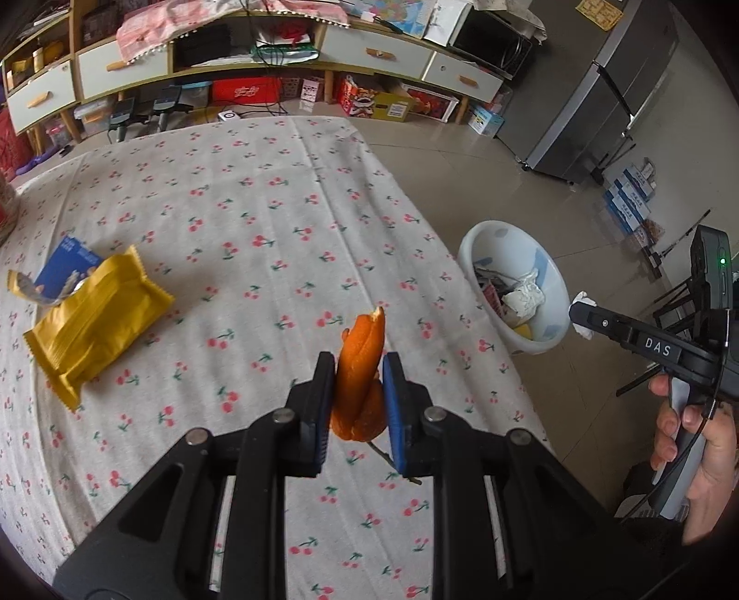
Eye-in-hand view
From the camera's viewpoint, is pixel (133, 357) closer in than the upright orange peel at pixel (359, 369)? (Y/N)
N.
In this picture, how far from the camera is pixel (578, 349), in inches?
Around 28.8 inches.
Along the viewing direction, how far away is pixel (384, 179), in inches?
The camera is 12.5 inches from pixel (384, 179).
